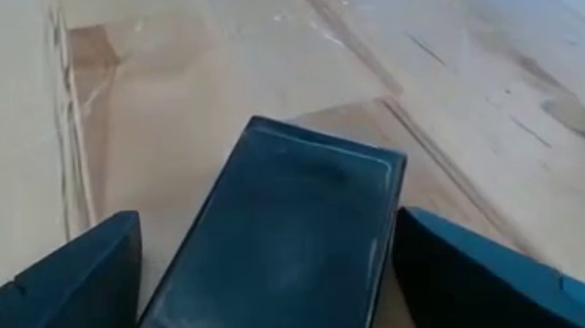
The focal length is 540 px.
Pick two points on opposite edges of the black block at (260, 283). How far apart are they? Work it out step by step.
Real span ~ 3.1 cm
Edge pixels: (171, 264), (373, 308)
Span in the image = sqrt((373 - 171)**2 + (308 - 264)**2) = 207 px
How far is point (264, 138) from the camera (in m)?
0.100
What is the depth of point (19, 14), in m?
0.159
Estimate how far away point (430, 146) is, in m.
0.122
